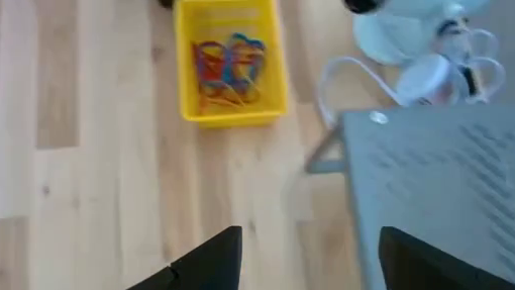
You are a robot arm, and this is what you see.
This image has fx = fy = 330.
lateral correction for the yellow basket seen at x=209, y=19:
left
TCP to the yellow basket along tool axis:
13.8 inches
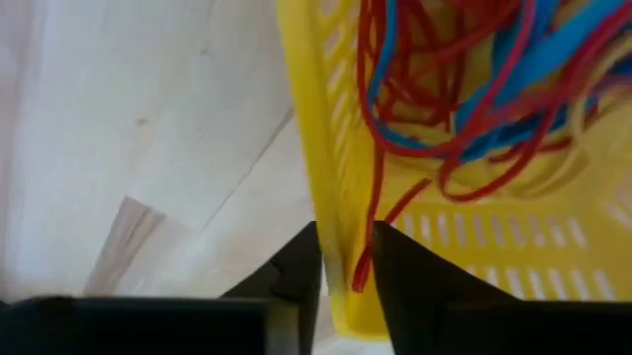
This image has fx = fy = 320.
lateral correction for the yellow basket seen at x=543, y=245:
right
TCP to the yellow basket along tool axis:
0.4 inches
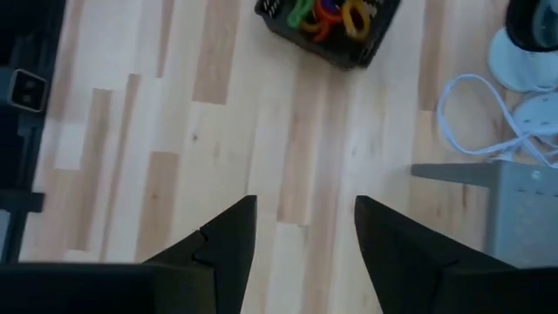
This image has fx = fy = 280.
lateral correction for the black basket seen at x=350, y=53:
right
TCP to the black basket along tool axis:
11.6 inches
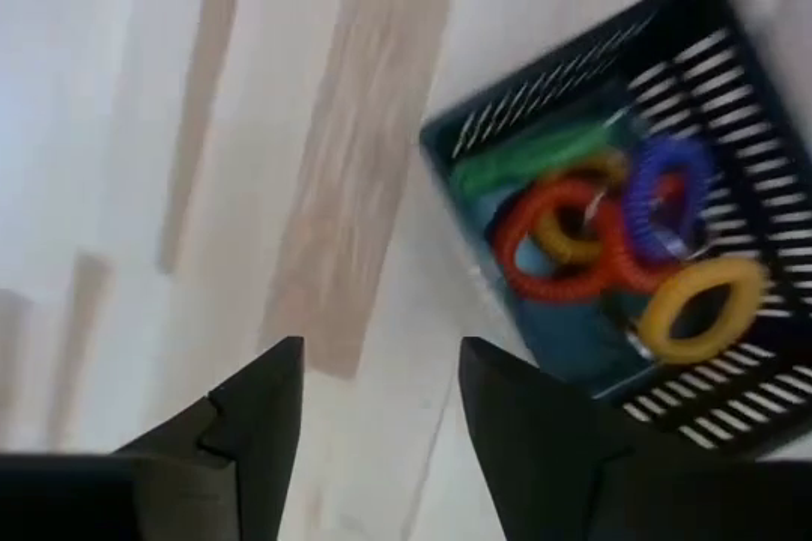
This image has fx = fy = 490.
lateral correction for the black basket seen at x=671, y=47:
right
TCP to the black basket seen at x=671, y=47 along tool axis:
3.9 inches
